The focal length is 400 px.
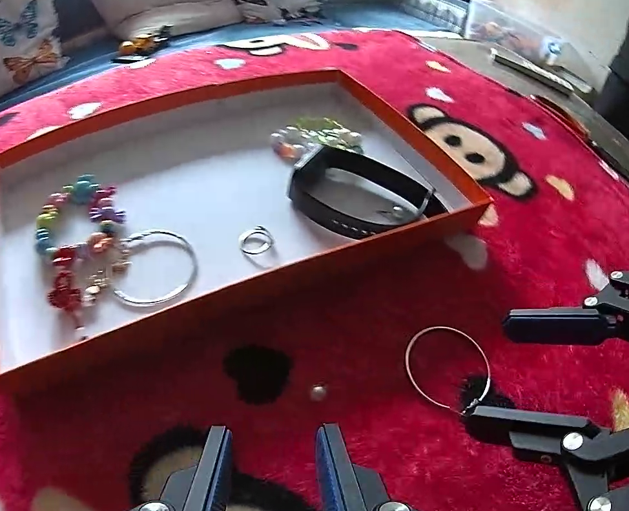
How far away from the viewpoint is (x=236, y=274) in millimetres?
207

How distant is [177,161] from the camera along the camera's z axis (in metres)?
0.26

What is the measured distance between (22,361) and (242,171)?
181 millimetres

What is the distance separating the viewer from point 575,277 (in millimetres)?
248

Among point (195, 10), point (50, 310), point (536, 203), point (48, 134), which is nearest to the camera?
point (50, 310)

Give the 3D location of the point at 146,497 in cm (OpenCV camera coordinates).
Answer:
(-6.8, 9.6, 12.8)

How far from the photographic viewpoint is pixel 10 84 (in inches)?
41.67

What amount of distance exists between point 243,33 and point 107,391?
1.59 meters

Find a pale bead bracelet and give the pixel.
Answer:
(307,137)

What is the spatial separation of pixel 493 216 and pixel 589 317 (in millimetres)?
139

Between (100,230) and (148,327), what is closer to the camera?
(148,327)

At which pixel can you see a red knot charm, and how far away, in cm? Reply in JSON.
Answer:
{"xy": [66, 291], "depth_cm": 17.3}

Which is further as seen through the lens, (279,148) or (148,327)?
(279,148)

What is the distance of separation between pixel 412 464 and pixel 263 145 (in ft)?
0.76

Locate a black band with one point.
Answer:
(361, 194)

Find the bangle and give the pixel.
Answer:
(447,360)

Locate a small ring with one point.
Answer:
(256, 239)

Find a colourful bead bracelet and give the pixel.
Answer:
(77, 220)

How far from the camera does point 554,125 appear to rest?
1.333ft

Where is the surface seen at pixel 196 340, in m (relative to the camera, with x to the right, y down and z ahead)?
(-0.056, 0.039, 0.179)

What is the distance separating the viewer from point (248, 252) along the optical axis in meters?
0.22

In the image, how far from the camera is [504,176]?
314 mm

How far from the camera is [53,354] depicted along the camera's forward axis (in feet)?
0.43
